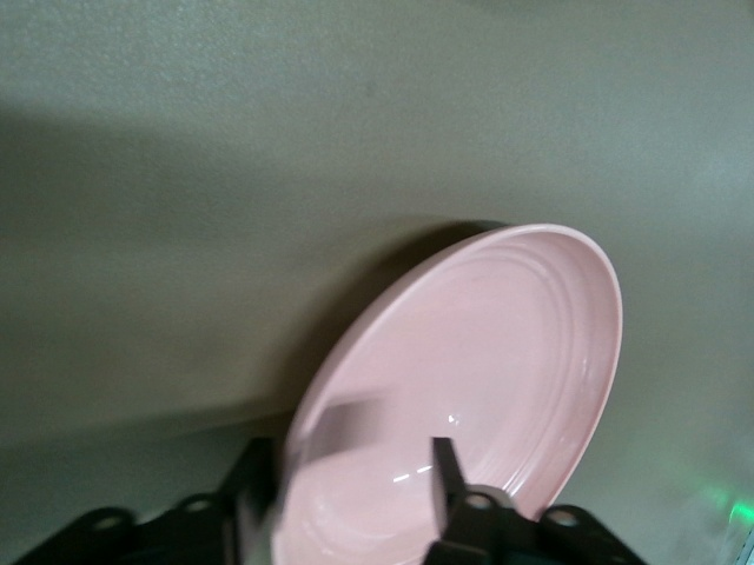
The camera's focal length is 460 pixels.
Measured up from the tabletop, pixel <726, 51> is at 0.00 metres.
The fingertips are 0.02 metres off the tabletop.
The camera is 0.13 metres above the tabletop.
